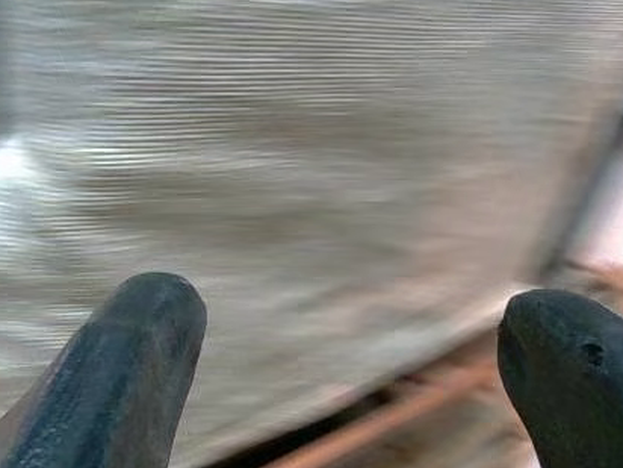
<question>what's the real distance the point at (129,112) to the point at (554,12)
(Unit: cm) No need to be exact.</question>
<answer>18 cm</answer>
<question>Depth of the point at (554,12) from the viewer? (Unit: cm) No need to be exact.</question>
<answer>24 cm</answer>
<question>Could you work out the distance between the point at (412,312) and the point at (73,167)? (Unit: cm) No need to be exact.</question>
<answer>19 cm</answer>
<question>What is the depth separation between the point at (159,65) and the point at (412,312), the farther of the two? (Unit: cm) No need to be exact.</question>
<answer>15 cm</answer>
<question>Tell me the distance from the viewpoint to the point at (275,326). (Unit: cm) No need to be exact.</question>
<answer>24 cm</answer>
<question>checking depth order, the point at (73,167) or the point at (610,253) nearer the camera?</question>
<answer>the point at (73,167)</answer>
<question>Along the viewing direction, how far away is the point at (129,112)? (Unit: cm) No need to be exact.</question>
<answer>16 cm</answer>
